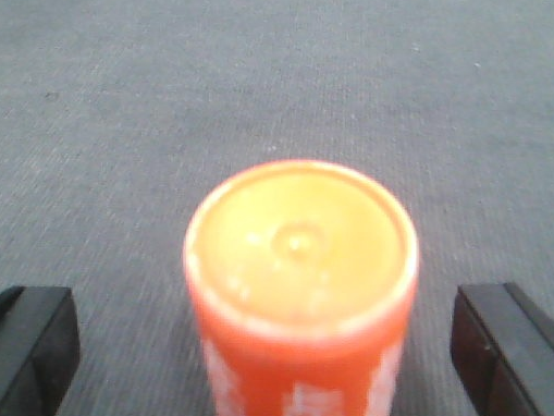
Q: For my depth test, please say which of pixel (145, 380) and pixel (234, 92) is the farther object.
Options: pixel (234, 92) | pixel (145, 380)
A: pixel (234, 92)
Q: Pixel (220, 380) — depth?
Options: 35cm | 10cm | 19cm
A: 10cm
Q: Compared to pixel (10, 396), how much farther from the lens is pixel (490, 296)?
Options: 2cm | 1cm | 5cm
A: 2cm
Q: Using depth, how far is pixel (145, 380) from pixel (490, 296)?
Options: 21cm | 10cm
A: 10cm
Q: How far away does pixel (247, 415) sit from the point where this was shot?
Options: 32cm | 6cm | 18cm | 11cm
A: 11cm
Q: distance from camera to pixel (317, 386)?
Options: 9cm | 2cm | 5cm | 3cm
A: 9cm
